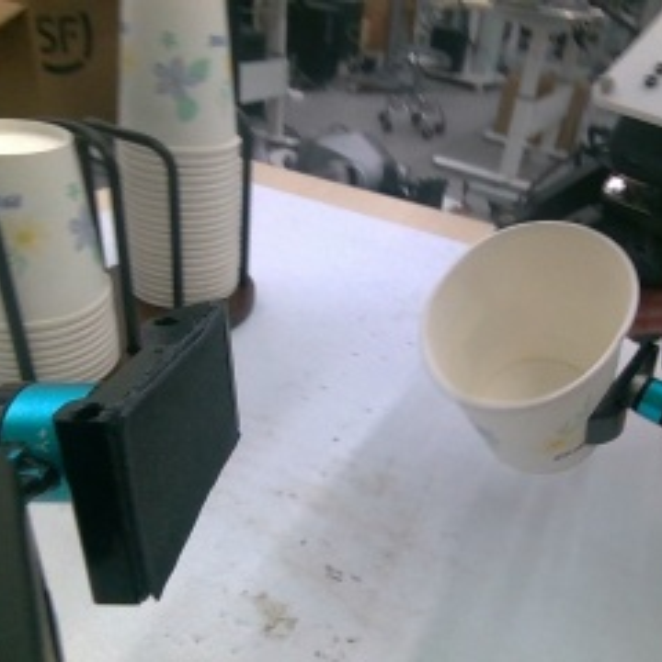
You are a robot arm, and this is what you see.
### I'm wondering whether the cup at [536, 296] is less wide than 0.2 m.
yes

